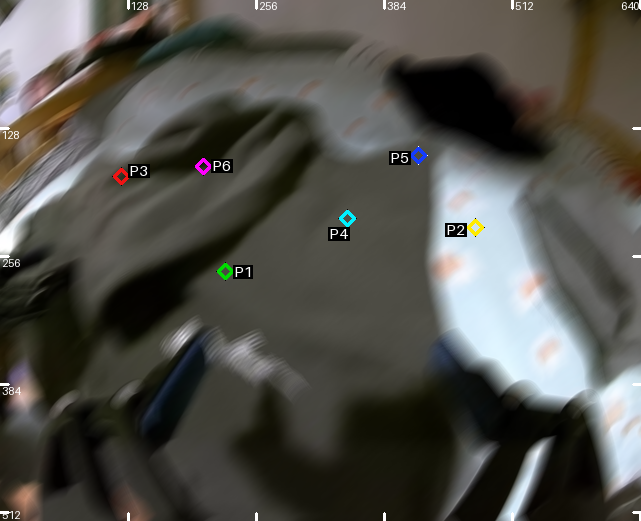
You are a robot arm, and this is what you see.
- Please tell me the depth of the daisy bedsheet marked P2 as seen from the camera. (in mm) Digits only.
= 268
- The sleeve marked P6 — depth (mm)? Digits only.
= 255
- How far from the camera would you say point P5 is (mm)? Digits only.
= 297
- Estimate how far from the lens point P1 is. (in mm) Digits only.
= 203
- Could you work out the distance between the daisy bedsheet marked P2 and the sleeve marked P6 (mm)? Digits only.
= 309
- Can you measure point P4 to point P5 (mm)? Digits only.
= 140
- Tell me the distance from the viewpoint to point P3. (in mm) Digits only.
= 223
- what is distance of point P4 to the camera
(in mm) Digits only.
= 247
